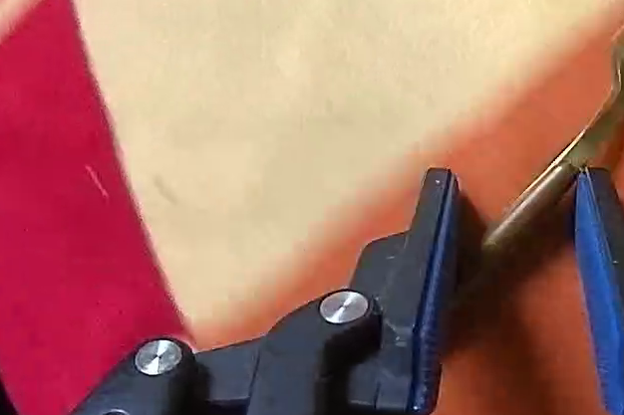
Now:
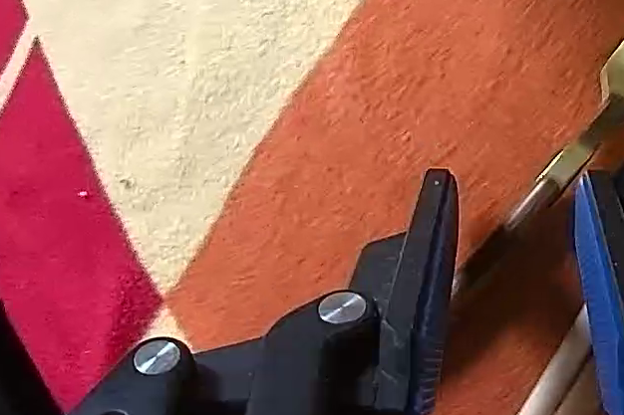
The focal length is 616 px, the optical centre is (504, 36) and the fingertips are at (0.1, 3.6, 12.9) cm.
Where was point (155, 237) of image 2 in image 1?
[195, 267]
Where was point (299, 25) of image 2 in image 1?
[453, 75]
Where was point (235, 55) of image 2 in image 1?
[354, 82]
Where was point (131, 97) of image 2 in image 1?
[190, 82]
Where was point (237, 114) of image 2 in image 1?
[345, 157]
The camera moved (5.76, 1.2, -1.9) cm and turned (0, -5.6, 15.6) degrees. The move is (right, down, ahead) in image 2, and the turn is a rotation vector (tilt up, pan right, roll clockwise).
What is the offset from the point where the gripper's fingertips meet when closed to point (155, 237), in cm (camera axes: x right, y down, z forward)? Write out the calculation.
Match in image 1: (195, 267)
Lens distortion: too large to triangulate
Depth by eye ≈ 15.0 cm
Right of the camera ≈ -10.1 cm
Down from the camera ≈ 5.8 cm
From the fingertips = (right, down, depth) - fingertips = (-10.1, 5.8, 15.0) - (0.1, 3.6, 12.9) = (-10.2, 2.2, 2.1) cm
Between the fingers? no
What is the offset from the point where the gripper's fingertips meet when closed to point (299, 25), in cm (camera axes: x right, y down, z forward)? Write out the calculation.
Match in image 1: (453, 75)
Lens distortion: small
With the camera's turn undone = (453, 75) rotated by (0, 5.6, -15.6) degrees = (525, 79)
Shift in x = 525 - 299 = 226 px
Pixels from centre = 525 - 504 = 21 px
Depth = (focal length · move right - pixels from centre · move ahead) / shift = (616 · 5.76 - 21 · (-1.9)) / 226 = (3548.16 - (-39.9)) / 226 = 3588.06 / 226 = 15.9 cm
Right of the camera ≈ -5.5 cm
Down from the camera ≈ -0.3 cm
From the fingertips = (right, down, depth) - fingertips = (-5.5, -0.3, 15.9) - (0.1, 3.6, 12.9) = (-5.6, -3.9, 3.0) cm
Between the fingers? no
